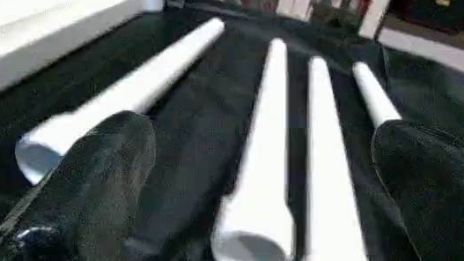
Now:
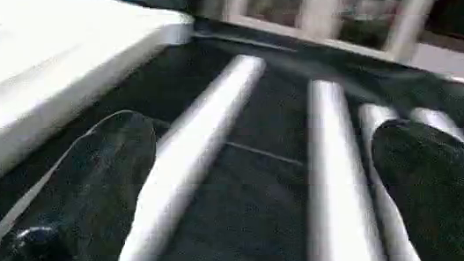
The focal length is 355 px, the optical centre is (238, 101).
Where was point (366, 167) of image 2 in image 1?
[297, 94]
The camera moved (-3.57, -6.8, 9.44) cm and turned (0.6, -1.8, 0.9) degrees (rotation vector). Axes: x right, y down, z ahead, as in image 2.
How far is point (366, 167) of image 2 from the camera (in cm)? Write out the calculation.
In image 1: (297, 94)
Lens distortion: small
Without the rotation = (297, 94) rotated by (-0.6, 1.8, -0.9) degrees = (308, 97)
Parallax in y = 97 − 167 = -70 px
Pixels from centre = 97 − 101 = -4 px
Depth = (focal length × move down − pixels from centre × move ahead) / parallax = (355 × (-6.8) − (-4) × 9.44) / (-70) = (-2414 − (-37.76)) / (-70) = -2376.24 / (-70) = 33.9 cm
